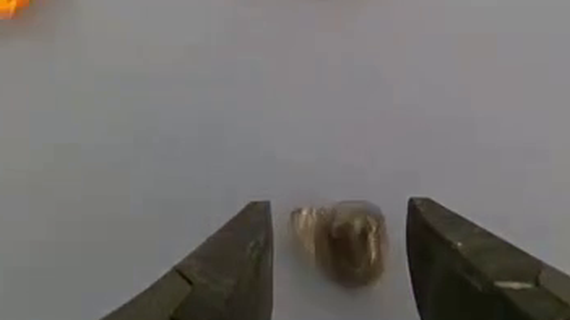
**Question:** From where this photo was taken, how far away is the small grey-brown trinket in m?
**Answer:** Around 0.123 m

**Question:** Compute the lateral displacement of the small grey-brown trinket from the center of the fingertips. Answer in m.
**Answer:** Right: 0.002 m

